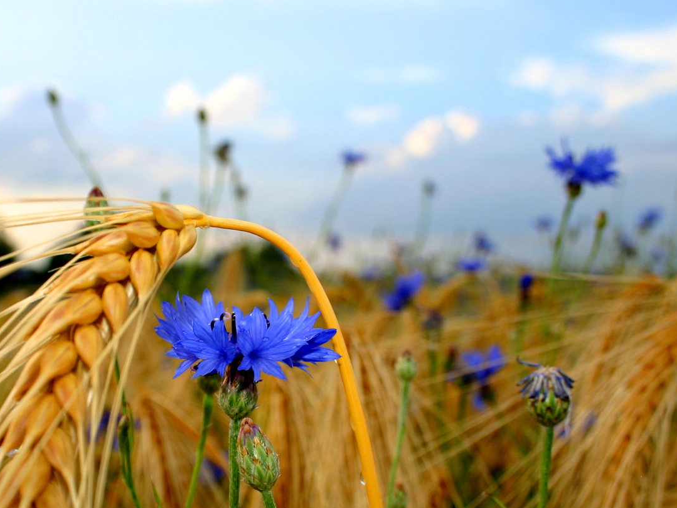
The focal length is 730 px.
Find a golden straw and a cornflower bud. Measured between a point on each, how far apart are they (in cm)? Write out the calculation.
Golden straw: at (351, 403), depth ≈ 12.8 cm
Cornflower bud: at (256, 456), depth ≈ 13.5 cm
Gap across the image ≈ 2.0 cm
Depth gap = 13.5 − 12.8 = 0.7 cm
Straight-line distance = √(gap across the image² + depth gap²) = √(2.0² + 0.7²) = 2.1 cm
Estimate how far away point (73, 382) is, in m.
0.10
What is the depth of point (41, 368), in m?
0.10
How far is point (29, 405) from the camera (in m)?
0.10
